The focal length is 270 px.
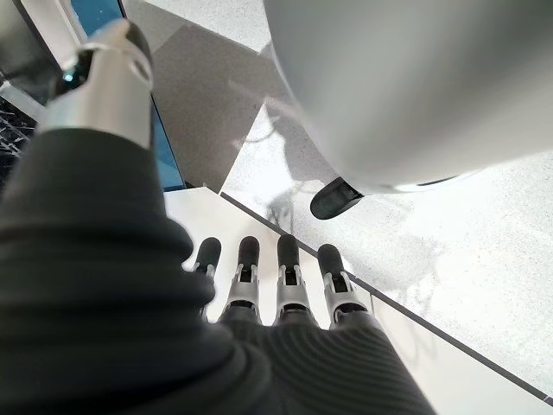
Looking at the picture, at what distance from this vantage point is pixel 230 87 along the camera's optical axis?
2.109 ft

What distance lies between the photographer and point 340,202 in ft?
1.856

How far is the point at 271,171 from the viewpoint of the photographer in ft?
2.008

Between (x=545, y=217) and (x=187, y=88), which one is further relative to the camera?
(x=187, y=88)

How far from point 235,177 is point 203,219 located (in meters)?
0.217

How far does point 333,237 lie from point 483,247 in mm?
264

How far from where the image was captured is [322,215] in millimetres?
588

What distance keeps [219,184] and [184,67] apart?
0.305 metres

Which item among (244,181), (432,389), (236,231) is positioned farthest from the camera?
(244,181)

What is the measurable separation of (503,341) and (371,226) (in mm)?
306

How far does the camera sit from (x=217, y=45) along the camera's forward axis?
66.4 cm

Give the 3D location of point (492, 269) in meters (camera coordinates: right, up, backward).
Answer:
(0.433, -0.143, -0.514)

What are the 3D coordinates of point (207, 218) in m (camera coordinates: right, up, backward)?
(-0.084, -0.044, -0.448)

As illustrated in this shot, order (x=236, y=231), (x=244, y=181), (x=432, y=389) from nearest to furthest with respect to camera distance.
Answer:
1. (x=432, y=389)
2. (x=236, y=231)
3. (x=244, y=181)

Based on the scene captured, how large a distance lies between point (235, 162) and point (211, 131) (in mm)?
97

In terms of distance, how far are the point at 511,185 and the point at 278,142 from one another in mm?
434

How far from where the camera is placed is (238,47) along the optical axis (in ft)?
2.131

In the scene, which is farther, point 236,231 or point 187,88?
point 187,88

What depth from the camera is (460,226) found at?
1.715ft

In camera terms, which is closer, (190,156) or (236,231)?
(236,231)

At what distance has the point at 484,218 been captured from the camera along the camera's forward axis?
0.511 metres

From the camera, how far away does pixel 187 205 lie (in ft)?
1.499

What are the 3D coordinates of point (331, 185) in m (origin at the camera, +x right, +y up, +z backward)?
(0.156, 0.014, -0.575)
